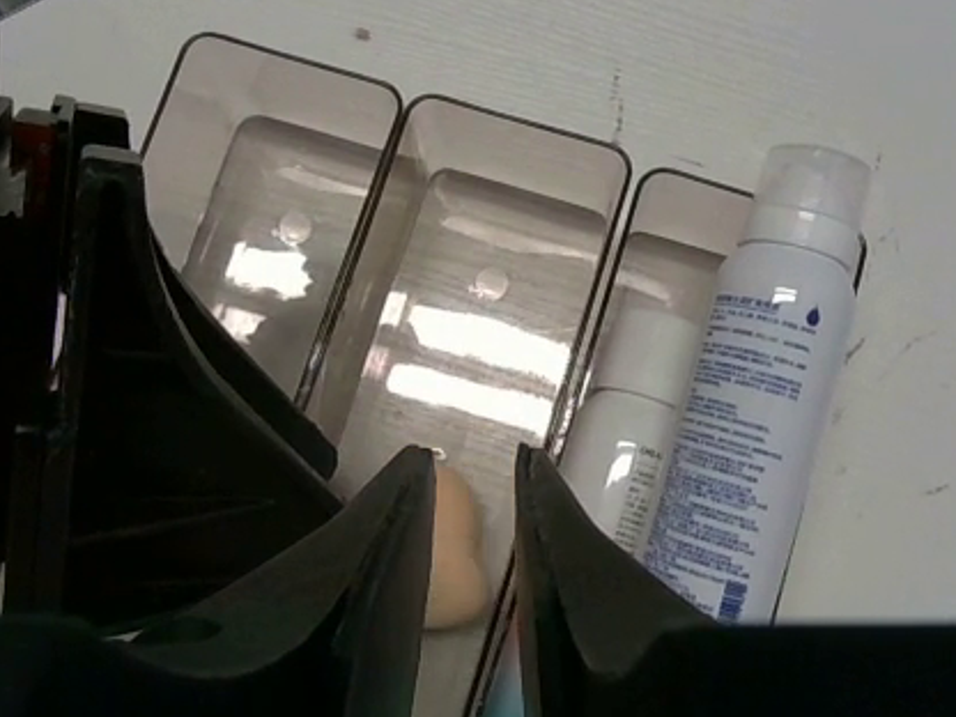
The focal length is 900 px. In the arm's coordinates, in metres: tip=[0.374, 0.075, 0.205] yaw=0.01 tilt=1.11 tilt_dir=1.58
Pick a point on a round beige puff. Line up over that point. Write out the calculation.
Round beige puff: at (456, 580)
Spot straight below the gripper: (494, 524)
Gap right in the image ~ -0.012 m
Gap up in the image ~ -0.020 m
Image right, in the arm's axes = (cos(yaw), sin(yaw)) = (cos(0.01), sin(0.01)) = (1.000, 0.010)
Image up, in the arm's axes = (-sin(yaw), cos(yaw)) = (-0.010, 1.000)
Move = gap right * image right + gap up * image up = -0.012 * (1.000, 0.010) + (-0.020) * (-0.010, 1.000) = (-0.012, -0.020) m
Goal = tip + move = (0.374, 0.075) + (-0.012, -0.020) = (0.362, 0.055) m
Length of the move = sqrt((-0.012)**2 + (-0.020)**2) = 0.023 m
Lined up before the move (within 0.02 m)? 0.023 >= 0.02, so no
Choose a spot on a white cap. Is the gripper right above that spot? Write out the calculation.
White cap: at (651, 345)
Spot straight below the gripper: (494, 524)
Gap right in the image ~ 0.054 m
Gap up in the image ~ 0.058 m
Image right, in the arm's axes = (cos(yaw), sin(yaw)) = (cos(0.01), sin(0.01)) = (1.000, 0.010)
Image up, in the arm's axes = (-sin(yaw), cos(yaw)) = (-0.010, 1.000)
Move = gap right * image right + gap up * image up = 0.054 * (1.000, 0.010) + 0.058 * (-0.010, 1.000) = (0.053, 0.059) m
Goal = tip + move = (0.374, 0.075) + (0.053, 0.059) = (0.427, 0.134) m
Length of the move = sqrt(0.053**2 + 0.059**2) = 0.079 m
Lined up (within 0.02 m)? 0.079 >= 0.02, so no
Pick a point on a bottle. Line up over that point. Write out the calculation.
Bottle: at (773, 355)
Spot straight below the gripper: (494, 524)
Gap right in the image ~ 0.080 m
Gap up in the image ~ 0.043 m
Image right, in the arm's axes = (cos(yaw), sin(yaw)) = (cos(0.01), sin(0.01)) = (1.000, 0.010)
Image up, in the arm's axes = (-sin(yaw), cos(yaw)) = (-0.010, 1.000)
Move = gap right * image right + gap up * image up = 0.080 * (1.000, 0.010) + 0.043 * (-0.010, 1.000) = (0.080, 0.044) m
Goal = tip + move = (0.374, 0.075) + (0.080, 0.044) = (0.454, 0.119) m
Length of the move = sqrt(0.080**2 + 0.044**2) = 0.091 m
Lined up before the move (within 0.02 m)? 0.091 >= 0.02, so no
